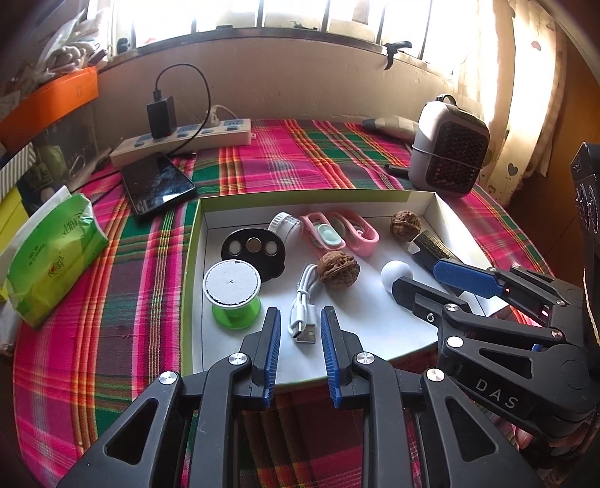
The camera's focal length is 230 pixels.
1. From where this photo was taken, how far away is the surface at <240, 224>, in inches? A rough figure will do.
8
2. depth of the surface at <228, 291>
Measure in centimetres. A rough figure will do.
12
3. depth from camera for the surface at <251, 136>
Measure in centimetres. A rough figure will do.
34
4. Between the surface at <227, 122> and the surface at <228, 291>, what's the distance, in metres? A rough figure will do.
0.34
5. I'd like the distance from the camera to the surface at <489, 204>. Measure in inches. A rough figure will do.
12
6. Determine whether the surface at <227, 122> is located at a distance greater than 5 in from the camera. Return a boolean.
true
